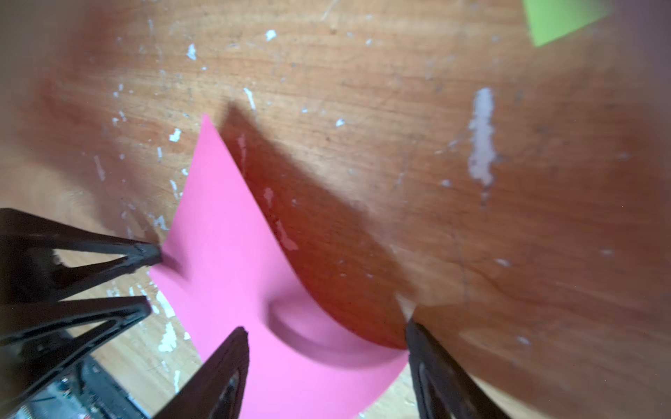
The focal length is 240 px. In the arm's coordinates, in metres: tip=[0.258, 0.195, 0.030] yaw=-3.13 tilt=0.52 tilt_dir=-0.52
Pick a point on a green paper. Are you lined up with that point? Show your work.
Green paper: pixel (555, 18)
Going straight down, the gripper lands at: (346, 313)
Error right in the picture ≈ 0.058 m
Error up in the picture ≈ 0.102 m
Picture right, in the arm's axes = (cos(yaw), sin(yaw)) = (cos(-3.13), sin(-3.13)) = (-1.000, -0.012)
Picture up, in the arm's axes = (-sin(yaw), cos(yaw)) = (0.012, -1.000)
Move = error right * picture right + error up * picture up = 0.058 * (-1.000, -0.012) + 0.102 * (0.012, -1.000) = (-0.057, -0.103) m
Goal = tip + move = (0.258, 0.195) + (-0.057, -0.103) = (0.201, 0.092) m
Distance to move = sqrt((-0.057)^2 + (-0.103)^2) = 0.118 m
Lined up (within 0.02 m)? 0.118 >= 0.02, so no
